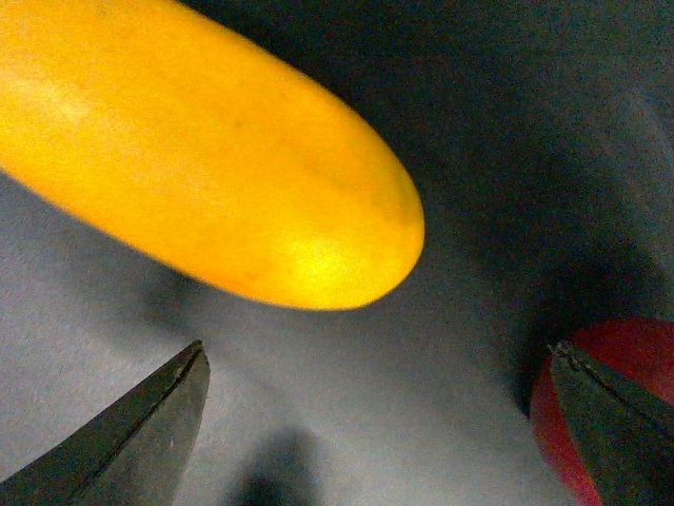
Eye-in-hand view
Relative to the camera, is point 138,302 farther off than point 529,222? True or false?
false

Relative to the camera, is point 514,240 farther off than point 645,359? True or false?
true

Relative to the camera, is point 31,324 farther off than point 653,198? True or false?
false

Can you measure point 645,359 to point 552,96?
10.5 cm

Camera distance of point 552,96?
16.8 cm

Calculate the distance from point 529,222 to point 653,198.
7.0 cm

